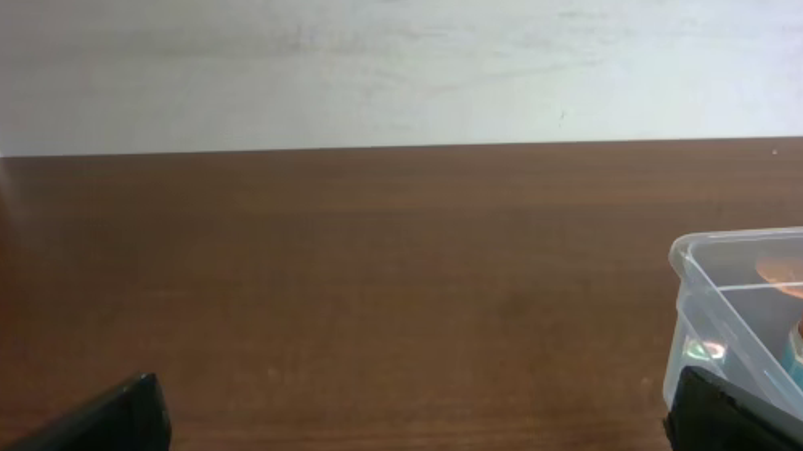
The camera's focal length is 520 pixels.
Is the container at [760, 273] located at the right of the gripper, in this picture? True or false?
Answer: True.
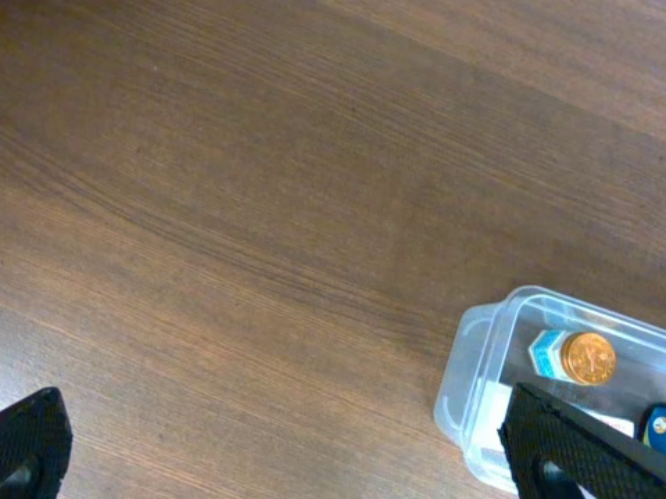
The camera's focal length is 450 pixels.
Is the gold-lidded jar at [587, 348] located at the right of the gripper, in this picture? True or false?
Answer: True.
